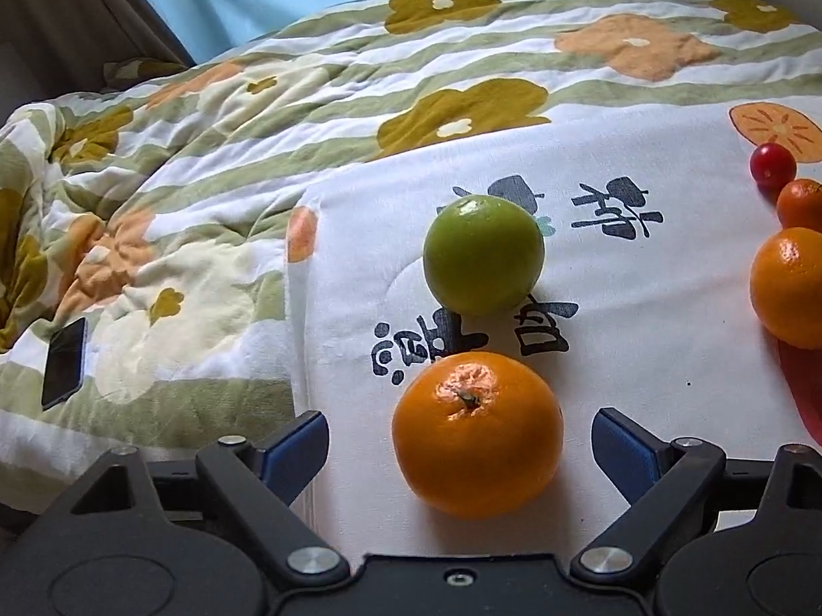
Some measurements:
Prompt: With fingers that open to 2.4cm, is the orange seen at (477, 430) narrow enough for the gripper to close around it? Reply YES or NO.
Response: NO

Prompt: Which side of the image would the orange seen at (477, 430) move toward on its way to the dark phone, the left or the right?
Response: left

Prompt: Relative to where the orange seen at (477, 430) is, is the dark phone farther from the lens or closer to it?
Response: farther

